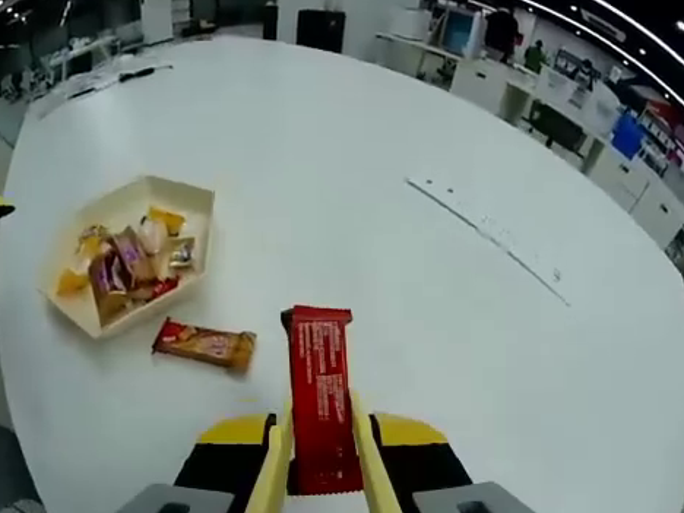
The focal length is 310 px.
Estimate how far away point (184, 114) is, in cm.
52.2
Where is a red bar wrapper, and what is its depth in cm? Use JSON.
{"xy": [325, 447], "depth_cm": 11.9}
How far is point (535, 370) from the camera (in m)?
0.254
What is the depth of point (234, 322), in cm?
26.1
